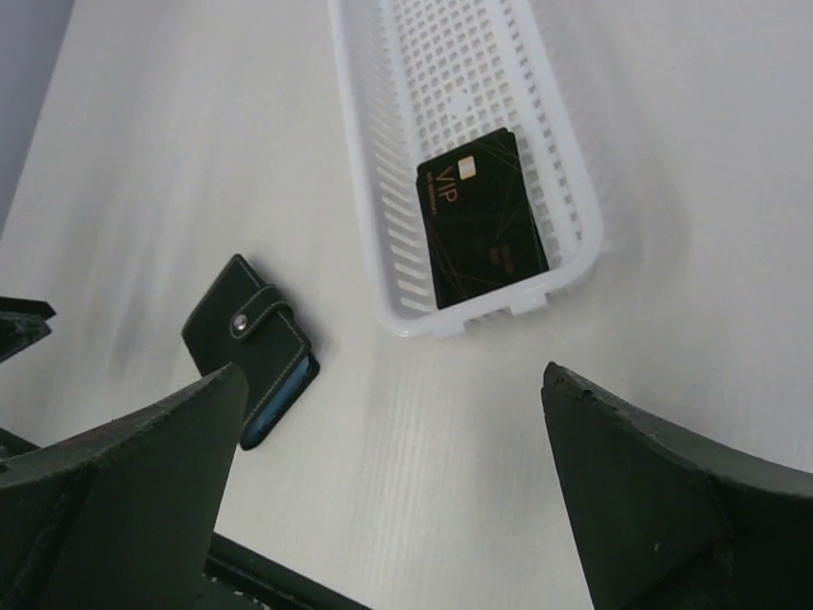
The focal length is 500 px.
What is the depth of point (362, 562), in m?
0.25
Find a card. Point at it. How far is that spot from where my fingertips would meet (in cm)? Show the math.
Where the fingertips would meet: at (393, 376), depth ≈ 14.9 cm
Card: at (482, 220), depth ≈ 24.5 cm
Ahead = object depth − fingertip depth = 24.5 − 14.9 = 9.6 cm
Right of the fingertips ≈ 4.1 cm
Down from the fingertips ≈ -6.4 cm
Total distance = √(ahead² + right² + down²) = √(9.6² + 4.1² + (-6.4)²) = 12.2 cm
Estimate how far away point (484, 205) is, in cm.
24.5
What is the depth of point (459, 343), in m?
0.25
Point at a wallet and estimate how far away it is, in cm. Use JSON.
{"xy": [249, 346], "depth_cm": 30.0}
